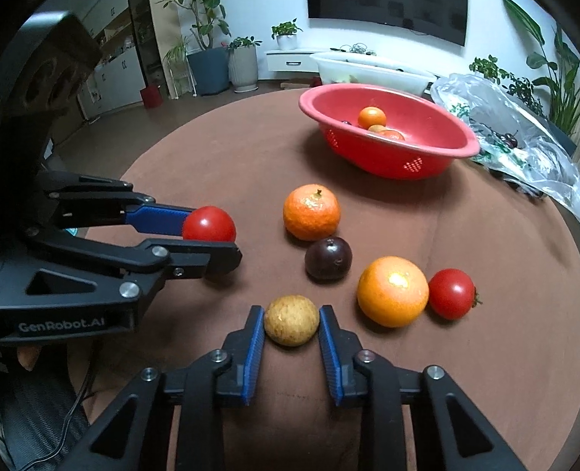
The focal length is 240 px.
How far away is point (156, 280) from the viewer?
77 mm

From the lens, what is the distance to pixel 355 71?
27.6 centimetres

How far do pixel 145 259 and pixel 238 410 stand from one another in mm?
89

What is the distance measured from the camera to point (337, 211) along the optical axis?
0.148 metres

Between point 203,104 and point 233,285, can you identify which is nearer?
point 233,285

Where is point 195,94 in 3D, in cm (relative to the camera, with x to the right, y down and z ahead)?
(-108.8, -167.1, 220.4)

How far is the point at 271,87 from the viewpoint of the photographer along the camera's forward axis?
6.505ft

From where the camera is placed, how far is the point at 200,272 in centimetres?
10.4

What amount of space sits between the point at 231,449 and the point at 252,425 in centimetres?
2.0

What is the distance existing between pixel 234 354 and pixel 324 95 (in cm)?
27.7

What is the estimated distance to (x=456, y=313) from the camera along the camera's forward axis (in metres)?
0.107

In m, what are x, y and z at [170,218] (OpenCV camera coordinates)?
(-0.073, -0.011, 0.129)

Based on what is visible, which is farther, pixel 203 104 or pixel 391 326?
pixel 203 104

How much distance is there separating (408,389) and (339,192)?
0.542 ft

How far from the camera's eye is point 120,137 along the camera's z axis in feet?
5.931

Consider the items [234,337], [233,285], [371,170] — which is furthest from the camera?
[371,170]

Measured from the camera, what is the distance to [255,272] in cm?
15.1
